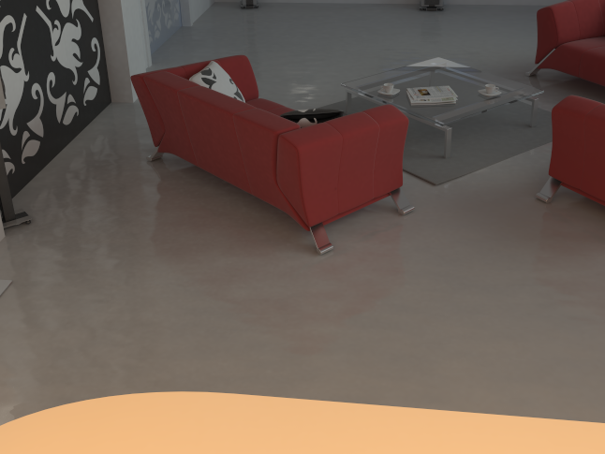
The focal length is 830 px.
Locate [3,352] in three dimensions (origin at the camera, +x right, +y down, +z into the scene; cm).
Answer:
(-148, 62, 415)

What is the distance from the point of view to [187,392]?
3.84ft

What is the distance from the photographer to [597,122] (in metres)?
4.89

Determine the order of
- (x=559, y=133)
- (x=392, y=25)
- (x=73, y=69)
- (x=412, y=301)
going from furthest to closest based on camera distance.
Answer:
1. (x=392, y=25)
2. (x=73, y=69)
3. (x=559, y=133)
4. (x=412, y=301)

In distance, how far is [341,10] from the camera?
391 inches

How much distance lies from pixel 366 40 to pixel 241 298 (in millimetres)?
4977

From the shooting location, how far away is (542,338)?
412cm

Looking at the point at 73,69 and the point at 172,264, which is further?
the point at 73,69

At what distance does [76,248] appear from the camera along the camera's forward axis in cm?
504

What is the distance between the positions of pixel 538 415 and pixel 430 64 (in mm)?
4077

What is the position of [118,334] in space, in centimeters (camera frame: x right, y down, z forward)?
(-93, 55, 425)

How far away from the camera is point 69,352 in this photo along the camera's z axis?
4132 mm

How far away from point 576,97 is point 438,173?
1086 millimetres

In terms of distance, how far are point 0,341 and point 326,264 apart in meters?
1.79

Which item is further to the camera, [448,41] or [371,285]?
[448,41]

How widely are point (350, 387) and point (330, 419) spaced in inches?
109

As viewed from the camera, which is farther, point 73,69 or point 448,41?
point 448,41

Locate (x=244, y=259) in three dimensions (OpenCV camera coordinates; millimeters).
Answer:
(-336, 190, 4864)

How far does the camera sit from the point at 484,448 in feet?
3.46

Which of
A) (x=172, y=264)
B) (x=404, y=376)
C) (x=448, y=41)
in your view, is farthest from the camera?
(x=448, y=41)

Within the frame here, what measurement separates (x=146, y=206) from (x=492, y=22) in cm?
538

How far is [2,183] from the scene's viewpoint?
516cm

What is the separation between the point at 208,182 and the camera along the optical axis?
5802 millimetres
